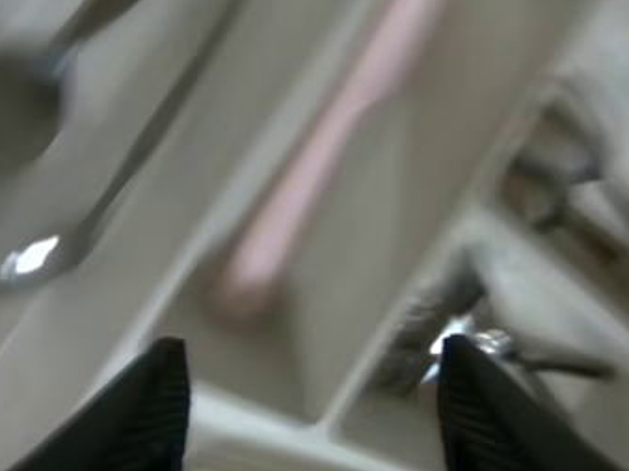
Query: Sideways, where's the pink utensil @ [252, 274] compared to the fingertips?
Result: left: 2.3 cm
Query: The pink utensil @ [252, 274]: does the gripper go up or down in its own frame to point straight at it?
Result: down
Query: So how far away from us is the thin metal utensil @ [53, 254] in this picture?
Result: 19.0 cm
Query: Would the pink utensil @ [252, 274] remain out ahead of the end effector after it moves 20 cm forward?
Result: no
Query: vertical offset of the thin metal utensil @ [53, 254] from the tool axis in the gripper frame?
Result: down: 4.0 cm
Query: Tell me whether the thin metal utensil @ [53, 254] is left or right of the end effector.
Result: left
